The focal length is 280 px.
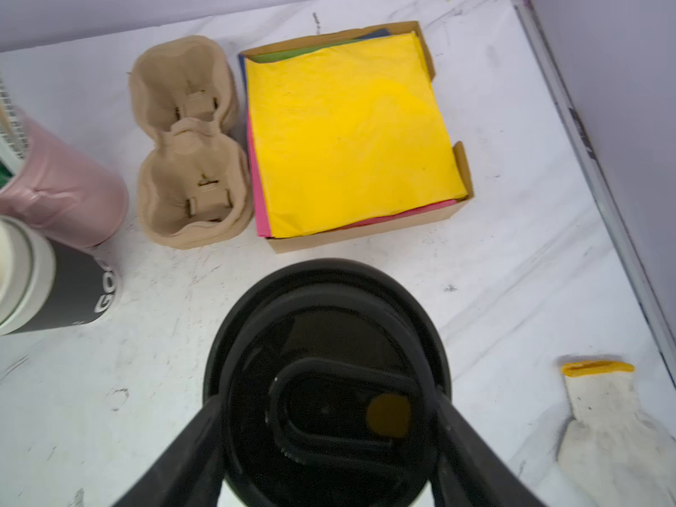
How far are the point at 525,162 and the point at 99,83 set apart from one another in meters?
0.55

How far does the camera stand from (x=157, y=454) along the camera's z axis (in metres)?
0.27

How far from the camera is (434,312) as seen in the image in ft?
1.02

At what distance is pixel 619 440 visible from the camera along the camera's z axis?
283mm

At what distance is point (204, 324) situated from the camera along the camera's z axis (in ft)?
0.98

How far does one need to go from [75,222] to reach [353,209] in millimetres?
275

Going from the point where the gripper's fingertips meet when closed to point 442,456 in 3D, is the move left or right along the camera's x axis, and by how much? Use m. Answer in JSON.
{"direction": "right", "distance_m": 0.034}

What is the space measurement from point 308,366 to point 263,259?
0.24m

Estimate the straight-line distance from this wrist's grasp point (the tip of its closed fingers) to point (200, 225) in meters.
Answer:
0.22

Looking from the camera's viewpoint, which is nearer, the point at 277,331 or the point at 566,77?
the point at 277,331

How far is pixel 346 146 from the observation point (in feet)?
0.96

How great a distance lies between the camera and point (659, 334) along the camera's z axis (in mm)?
322

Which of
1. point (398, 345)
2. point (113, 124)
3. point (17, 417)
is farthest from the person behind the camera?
point (113, 124)

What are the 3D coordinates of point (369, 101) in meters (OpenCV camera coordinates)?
(0.033, -0.153, 0.306)

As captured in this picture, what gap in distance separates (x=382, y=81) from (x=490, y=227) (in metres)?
0.20

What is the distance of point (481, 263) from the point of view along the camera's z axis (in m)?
0.33

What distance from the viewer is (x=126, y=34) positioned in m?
0.37

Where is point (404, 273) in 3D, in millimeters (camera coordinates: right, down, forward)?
(73, 20, 320)

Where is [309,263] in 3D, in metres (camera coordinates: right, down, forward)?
(-0.011, 0.003, 0.104)

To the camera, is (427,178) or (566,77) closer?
(427,178)

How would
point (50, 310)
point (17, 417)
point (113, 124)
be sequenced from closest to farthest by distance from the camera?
point (50, 310), point (17, 417), point (113, 124)

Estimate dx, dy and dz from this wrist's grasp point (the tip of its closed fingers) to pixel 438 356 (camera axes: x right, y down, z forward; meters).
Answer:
(0.039, -0.015, 0.005)

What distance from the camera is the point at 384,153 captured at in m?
0.29

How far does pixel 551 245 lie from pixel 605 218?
0.256 feet

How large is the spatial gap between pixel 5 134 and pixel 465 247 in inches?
17.32

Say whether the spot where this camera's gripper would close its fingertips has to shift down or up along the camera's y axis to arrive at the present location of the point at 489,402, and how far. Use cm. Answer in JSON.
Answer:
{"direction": "down", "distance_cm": 9.1}

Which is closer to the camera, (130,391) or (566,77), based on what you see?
(130,391)
